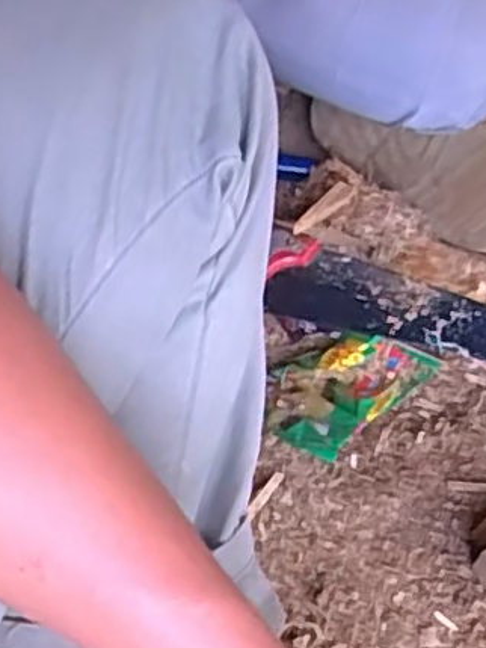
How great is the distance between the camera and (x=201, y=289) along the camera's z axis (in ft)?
1.187

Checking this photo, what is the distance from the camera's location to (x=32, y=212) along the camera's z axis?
331 millimetres

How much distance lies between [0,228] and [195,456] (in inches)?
4.94

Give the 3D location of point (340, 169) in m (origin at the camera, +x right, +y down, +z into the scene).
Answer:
(0.094, -0.144, 0.847)

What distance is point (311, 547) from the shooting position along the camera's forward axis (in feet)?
2.066

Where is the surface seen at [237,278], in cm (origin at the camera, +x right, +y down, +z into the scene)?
(-0.1, -1.8, 38.0)

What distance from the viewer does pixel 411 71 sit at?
72.1cm

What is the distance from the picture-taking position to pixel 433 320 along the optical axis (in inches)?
28.99

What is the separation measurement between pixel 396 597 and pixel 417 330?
0.760 feet

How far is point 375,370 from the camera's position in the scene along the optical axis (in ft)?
2.339

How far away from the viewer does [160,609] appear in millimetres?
269

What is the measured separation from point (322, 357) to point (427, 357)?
0.087 meters

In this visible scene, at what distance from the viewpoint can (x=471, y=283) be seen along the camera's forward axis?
2.506ft

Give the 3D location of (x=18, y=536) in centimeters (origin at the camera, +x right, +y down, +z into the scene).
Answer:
(-6.5, 6.3, 26.5)

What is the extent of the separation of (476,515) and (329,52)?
1.279 ft

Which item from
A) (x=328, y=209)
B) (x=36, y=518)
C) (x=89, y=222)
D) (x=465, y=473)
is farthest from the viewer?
(x=328, y=209)

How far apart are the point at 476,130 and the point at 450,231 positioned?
91mm

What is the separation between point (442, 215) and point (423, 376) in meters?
0.178

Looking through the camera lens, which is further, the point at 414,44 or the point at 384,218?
the point at 384,218

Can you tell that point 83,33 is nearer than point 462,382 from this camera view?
Yes

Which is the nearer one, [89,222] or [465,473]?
[89,222]

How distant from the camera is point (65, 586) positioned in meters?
0.269

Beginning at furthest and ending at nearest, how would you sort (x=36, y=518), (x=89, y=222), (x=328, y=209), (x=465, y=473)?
(x=328, y=209) → (x=465, y=473) → (x=89, y=222) → (x=36, y=518)
